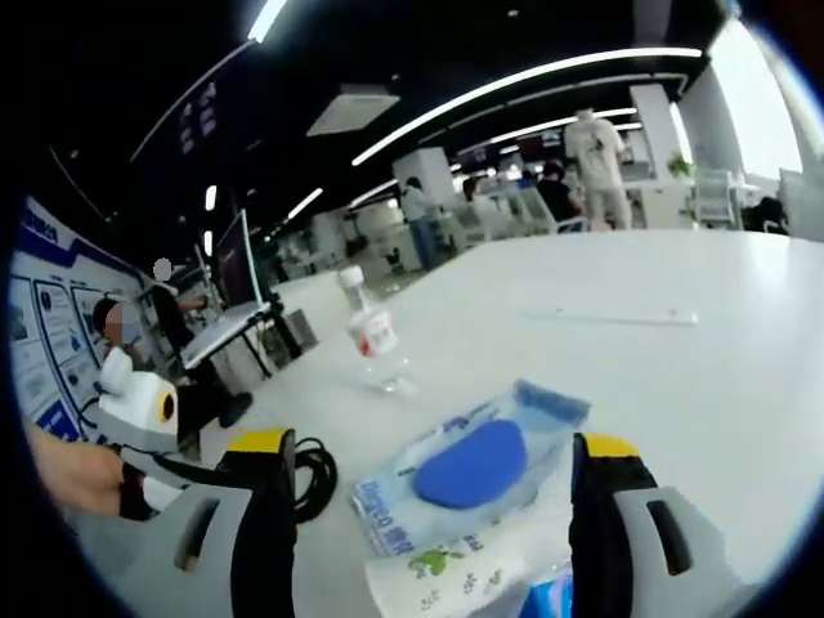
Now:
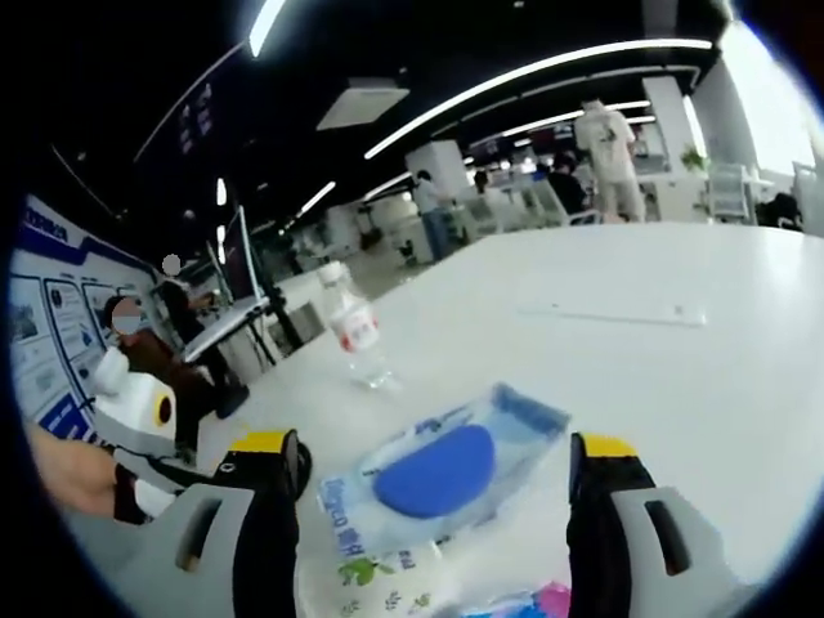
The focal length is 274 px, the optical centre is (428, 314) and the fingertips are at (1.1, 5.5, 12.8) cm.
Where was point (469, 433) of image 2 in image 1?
[497, 427]
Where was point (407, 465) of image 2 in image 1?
[441, 462]
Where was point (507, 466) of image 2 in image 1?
[538, 454]
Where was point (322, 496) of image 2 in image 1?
[360, 498]
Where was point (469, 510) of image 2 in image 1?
[509, 496]
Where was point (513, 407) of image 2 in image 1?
[535, 401]
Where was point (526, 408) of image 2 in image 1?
[549, 401]
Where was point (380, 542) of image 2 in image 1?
[431, 536]
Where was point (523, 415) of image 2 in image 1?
[547, 407]
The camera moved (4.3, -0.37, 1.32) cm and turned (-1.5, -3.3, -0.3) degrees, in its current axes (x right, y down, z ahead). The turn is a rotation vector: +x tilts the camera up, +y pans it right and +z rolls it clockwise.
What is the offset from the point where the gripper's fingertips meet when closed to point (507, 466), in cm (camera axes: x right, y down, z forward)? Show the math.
Same point in image 1: (538, 454)
Lens distortion: too large to triangulate
Estimated depth ≈ 17.9 cm
Right of the camera ≈ 6.0 cm
Down from the camera ≈ 11.6 cm
Offset = (right, down, depth) − fingertips = (6.0, 11.6, 17.9) − (1.1, 5.5, 12.8) = (4.9, 6.1, 5.1) cm
Between the fingers? no
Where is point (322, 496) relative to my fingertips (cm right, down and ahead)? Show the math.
Same point in image 1: (360, 498)
Lens distortion: too large to triangulate
Estimated depth ≈ 18.6 cm
Right of the camera ≈ -9.3 cm
Down from the camera ≈ 15.9 cm
Offset = (right, down, depth) − fingertips = (-9.3, 15.9, 18.6) − (1.1, 5.5, 12.8) = (-10.4, 10.4, 5.8) cm
Between the fingers? no
